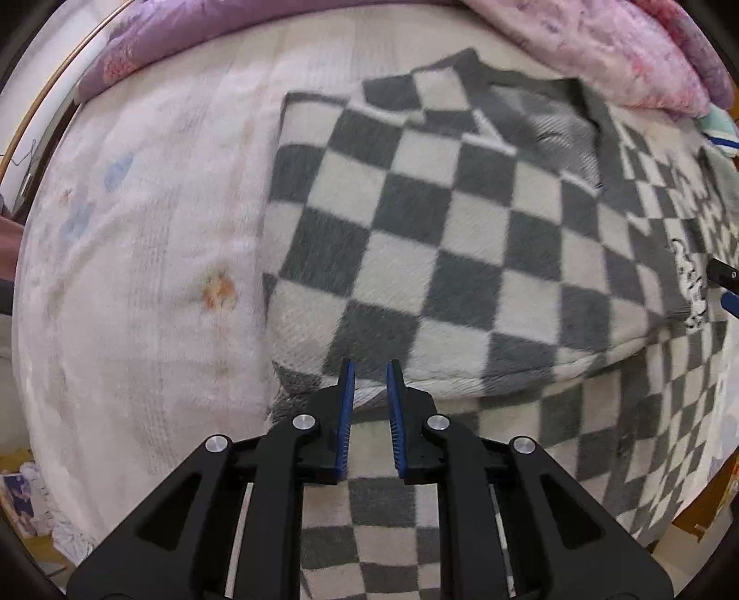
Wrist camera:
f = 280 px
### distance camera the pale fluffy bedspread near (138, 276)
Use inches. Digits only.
7.7

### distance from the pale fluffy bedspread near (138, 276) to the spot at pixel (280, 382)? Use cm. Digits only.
18.2

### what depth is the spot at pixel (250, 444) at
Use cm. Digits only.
6.9

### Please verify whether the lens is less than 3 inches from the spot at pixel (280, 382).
No

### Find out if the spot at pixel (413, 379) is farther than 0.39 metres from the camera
No

